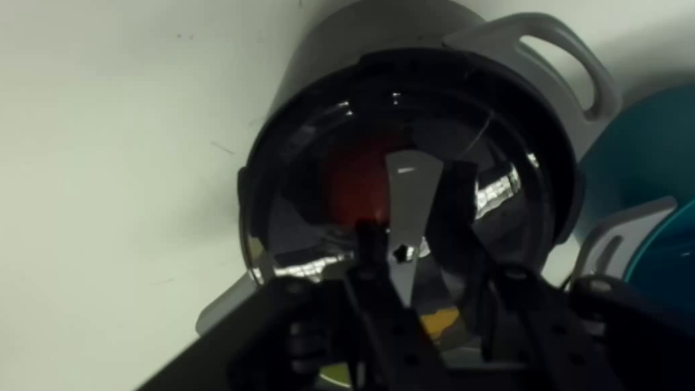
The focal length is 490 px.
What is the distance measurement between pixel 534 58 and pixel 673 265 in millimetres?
197

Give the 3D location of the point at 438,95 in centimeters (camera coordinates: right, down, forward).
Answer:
(2.7, -3.0, 14.9)

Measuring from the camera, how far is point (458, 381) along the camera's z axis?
91 millimetres

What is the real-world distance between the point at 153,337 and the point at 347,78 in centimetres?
27.9

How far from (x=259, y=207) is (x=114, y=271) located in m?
0.191

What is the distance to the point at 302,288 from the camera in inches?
4.74

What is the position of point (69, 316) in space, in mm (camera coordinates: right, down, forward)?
(-195, 85, 338)

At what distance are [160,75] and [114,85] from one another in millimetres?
26

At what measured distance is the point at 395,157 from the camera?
159 millimetres

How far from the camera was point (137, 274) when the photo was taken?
315 millimetres

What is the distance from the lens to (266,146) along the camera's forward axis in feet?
0.529

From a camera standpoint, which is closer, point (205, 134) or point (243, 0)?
point (243, 0)

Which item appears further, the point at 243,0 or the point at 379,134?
the point at 243,0

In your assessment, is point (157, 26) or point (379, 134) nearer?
point (379, 134)

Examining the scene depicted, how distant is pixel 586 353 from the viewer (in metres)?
0.094

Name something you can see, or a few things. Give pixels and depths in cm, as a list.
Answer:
- grey strip handle (407,189): 15.9 cm
- lid (303,217): 17.3 cm

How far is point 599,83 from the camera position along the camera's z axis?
0.151 metres

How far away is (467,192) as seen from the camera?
16.6 cm
